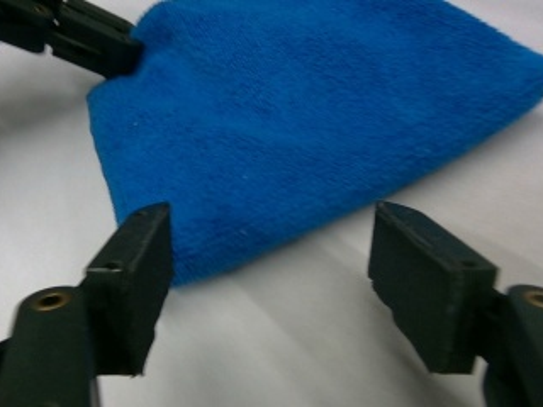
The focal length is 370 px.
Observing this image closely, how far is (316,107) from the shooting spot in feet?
0.493

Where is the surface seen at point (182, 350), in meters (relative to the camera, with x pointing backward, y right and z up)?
(-0.120, -0.030, -0.049)

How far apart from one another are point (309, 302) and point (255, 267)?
0.023 meters

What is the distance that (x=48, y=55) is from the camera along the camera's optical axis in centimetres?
24.0

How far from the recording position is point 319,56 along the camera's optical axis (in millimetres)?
161

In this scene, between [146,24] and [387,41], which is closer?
[387,41]

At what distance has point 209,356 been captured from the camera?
0.385 ft

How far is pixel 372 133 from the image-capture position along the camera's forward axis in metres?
0.138

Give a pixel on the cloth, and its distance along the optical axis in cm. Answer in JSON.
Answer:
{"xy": [306, 109], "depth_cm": 15.1}

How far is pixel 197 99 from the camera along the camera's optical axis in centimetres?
16.6

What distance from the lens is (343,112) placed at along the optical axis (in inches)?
5.74

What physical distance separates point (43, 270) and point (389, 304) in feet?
0.450

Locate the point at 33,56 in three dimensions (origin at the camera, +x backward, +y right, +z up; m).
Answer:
(-0.244, -0.167, 0.103)

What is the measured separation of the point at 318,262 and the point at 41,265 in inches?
4.56

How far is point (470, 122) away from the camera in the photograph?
130 millimetres

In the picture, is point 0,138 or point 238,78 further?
point 0,138

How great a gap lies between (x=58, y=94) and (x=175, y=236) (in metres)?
0.154

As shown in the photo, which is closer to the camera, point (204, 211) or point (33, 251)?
point (204, 211)
